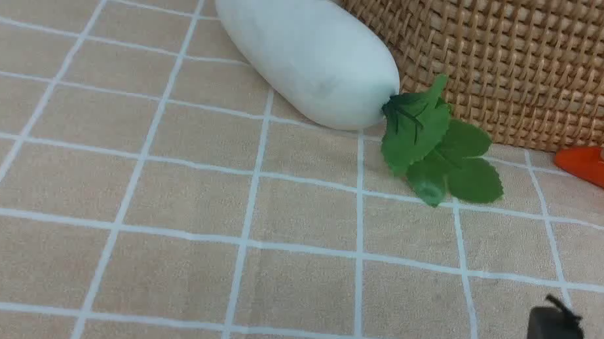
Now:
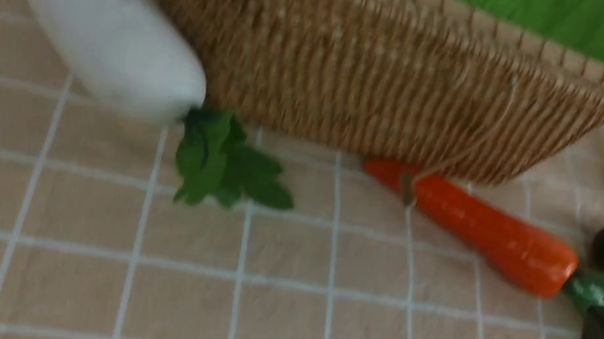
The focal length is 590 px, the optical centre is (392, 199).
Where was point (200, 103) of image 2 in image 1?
[397, 90]
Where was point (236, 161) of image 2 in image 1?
[432, 162]
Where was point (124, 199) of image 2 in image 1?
[335, 205]
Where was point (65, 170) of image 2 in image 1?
[276, 182]
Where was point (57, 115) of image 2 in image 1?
[260, 137]
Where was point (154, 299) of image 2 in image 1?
[387, 296]
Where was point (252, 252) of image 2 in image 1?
[470, 248]
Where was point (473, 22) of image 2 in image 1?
out of view
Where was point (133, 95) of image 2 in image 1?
[338, 88]
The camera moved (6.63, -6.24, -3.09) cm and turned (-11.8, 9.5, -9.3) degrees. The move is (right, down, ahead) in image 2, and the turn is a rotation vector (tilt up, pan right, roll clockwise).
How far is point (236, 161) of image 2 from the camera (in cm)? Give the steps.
Same point in image 1: (432, 162)
Lens distortion: small
With the camera's turn undone = (432, 162) rotated by (11.8, -9.5, 9.3) degrees = (350, 36)
Disparity in y = 36 − 161 = -125 px
Pixels from centre = 36 − 199 = -163 px
Depth = (focal length × move down − pixels from centre × move ahead) / disparity = (590 × (-6.24) − (-163) × (-3.09)) / (-125) = (-3681.6 − 503.67) / (-125) = -4185.27 / (-125) = 33.5 cm
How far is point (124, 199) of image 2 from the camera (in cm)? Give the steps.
Same point in image 1: (335, 205)
Lens distortion: small
With the camera's turn undone = (335, 205) rotated by (11.8, -9.5, 9.3) degrees = (241, 62)
Disparity in y = 62 − 199 = -137 px
Pixels from centre = 62 − 199 = -137 px
Depth = (focal length × move down − pixels from centre × move ahead) / disparity = (590 × (-6.24) − (-137) × (-3.09)) / (-137) = (-3681.6 − 423.33) / (-137) = -4104.93 / (-137) = 30.0 cm
